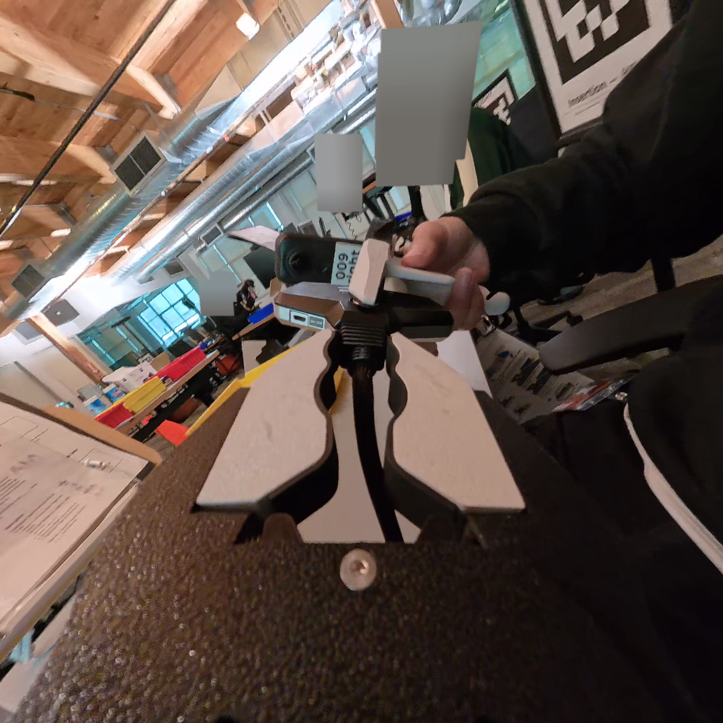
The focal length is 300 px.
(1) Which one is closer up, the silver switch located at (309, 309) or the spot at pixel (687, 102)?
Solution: the silver switch located at (309, 309)
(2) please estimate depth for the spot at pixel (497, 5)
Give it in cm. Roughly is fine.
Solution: Around 395 cm.
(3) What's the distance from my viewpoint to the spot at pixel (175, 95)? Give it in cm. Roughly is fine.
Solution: Estimated at 349 cm.
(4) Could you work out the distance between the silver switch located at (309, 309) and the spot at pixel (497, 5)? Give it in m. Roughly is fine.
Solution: Close to 6.23 m.
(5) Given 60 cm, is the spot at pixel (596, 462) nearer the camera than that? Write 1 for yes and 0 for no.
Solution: 1
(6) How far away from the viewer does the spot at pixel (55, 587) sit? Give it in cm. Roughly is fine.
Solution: 36 cm or so.
